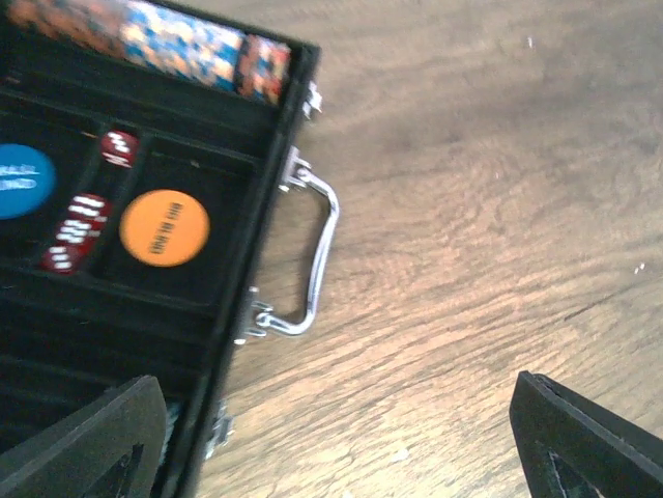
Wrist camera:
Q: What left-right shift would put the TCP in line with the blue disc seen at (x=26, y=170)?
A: left 18.6 cm
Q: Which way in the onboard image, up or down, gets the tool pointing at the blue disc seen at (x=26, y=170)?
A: up
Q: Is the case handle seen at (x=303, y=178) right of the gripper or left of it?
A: left
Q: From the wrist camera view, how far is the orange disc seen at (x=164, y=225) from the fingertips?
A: ~18.9 cm
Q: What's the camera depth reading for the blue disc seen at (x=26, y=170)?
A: ~24.0 cm
